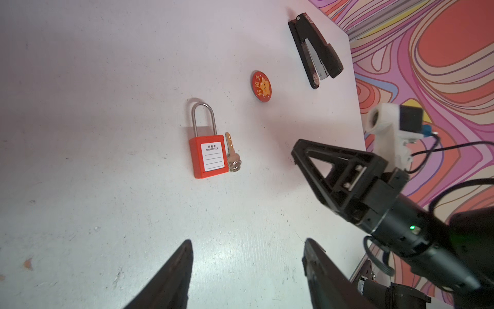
A gripper starting at the camera moves straight at a fixed speed. Which of the round red badge or the lock takes more time to reach?
Answer: the round red badge
Using a camera frame where z increases straight out from the lens, is the z value of the round red badge larger than that of the lock?
Answer: yes
A box must be placed so both the black stapler and the lock are to its right in the image. Which one should it sit just beside, the lock or the black stapler?
Answer: the lock
Scanning this photo from bottom to top, which of the round red badge or the key seen at (x=234, y=158) do you reach last?
Answer: the round red badge
Were the lock swapped with the black stapler, would the lock move toward the right side of the frame?
Answer: yes
In a camera coordinate system whose z axis points into the scene, would the key seen at (x=234, y=158) sit at a higher z than the black stapler?
Answer: no
